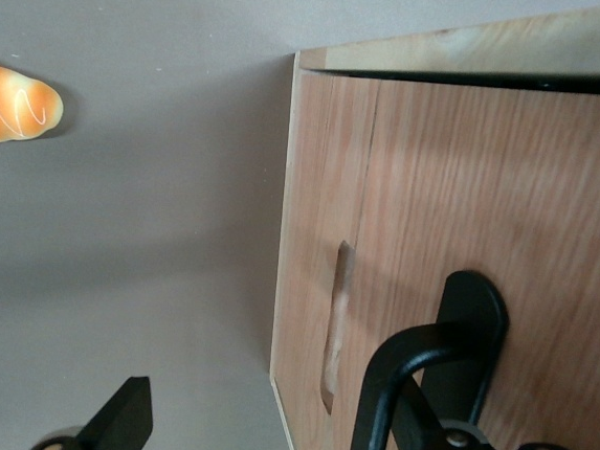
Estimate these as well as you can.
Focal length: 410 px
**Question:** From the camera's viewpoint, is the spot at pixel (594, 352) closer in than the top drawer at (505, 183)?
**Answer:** Yes.

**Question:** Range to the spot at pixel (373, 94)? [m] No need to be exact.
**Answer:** 0.21 m.

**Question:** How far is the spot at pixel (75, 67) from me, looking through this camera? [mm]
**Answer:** 303 mm.

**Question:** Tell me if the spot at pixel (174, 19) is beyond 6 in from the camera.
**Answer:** Yes.

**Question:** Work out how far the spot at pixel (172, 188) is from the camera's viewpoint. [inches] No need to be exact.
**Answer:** 14 in.

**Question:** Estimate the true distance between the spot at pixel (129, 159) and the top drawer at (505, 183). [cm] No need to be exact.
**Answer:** 30 cm.

